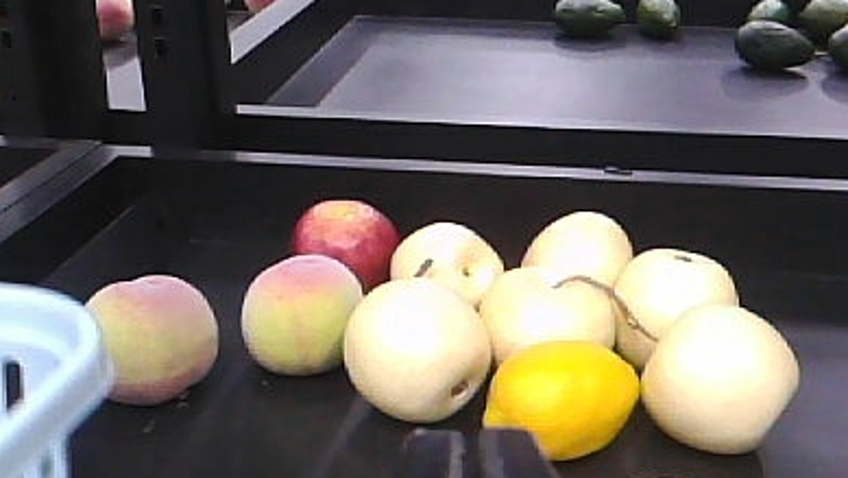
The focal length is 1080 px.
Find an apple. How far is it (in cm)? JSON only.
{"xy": [417, 352], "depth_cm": 59.9}
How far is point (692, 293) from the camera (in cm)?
64.9
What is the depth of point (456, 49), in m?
1.422
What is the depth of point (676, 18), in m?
1.481
